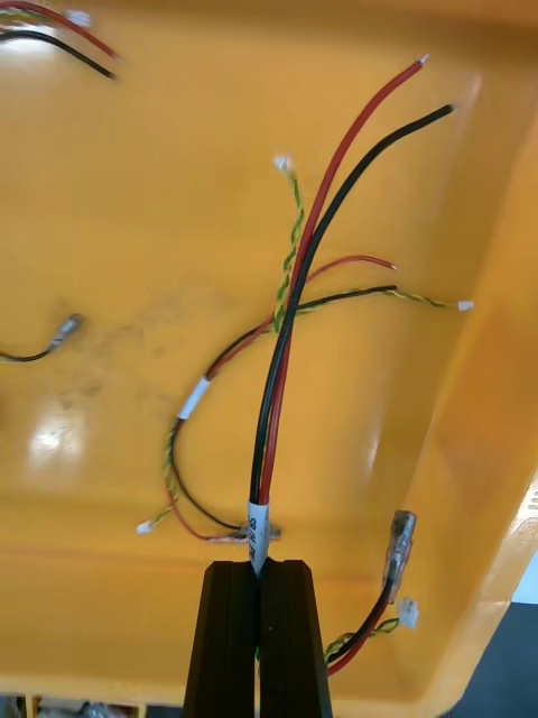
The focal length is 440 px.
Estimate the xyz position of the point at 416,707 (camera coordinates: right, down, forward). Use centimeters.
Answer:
(7.3, 16.1, 20.2)

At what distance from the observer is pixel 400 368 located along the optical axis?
202 millimetres

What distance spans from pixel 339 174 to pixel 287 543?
0.192m

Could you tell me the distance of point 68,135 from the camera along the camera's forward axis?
0.160 metres

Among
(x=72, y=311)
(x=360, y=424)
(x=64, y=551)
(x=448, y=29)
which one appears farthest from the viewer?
(x=64, y=551)

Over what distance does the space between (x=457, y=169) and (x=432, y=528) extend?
0.522ft

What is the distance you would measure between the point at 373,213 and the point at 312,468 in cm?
12.6

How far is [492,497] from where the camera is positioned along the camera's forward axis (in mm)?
169

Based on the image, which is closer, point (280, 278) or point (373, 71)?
point (373, 71)

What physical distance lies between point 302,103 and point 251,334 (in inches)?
3.57

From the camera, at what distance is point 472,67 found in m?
0.152

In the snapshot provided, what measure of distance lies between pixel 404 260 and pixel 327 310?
37 millimetres

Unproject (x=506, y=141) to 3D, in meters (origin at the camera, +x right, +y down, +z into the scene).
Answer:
(0.091, -0.080, 0.162)

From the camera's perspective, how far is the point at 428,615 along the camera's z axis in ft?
0.680

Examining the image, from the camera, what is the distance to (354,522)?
0.242 m

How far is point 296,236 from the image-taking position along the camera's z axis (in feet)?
0.579

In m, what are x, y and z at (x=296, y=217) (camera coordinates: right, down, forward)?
(0.014, -0.055, 0.173)

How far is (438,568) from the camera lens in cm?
20.3

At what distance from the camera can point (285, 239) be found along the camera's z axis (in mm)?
177

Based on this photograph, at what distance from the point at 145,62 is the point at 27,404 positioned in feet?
0.506

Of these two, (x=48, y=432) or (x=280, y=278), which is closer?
(x=280, y=278)

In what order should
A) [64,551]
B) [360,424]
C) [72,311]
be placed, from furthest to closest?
1. [64,551]
2. [360,424]
3. [72,311]

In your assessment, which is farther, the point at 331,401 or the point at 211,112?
the point at 331,401
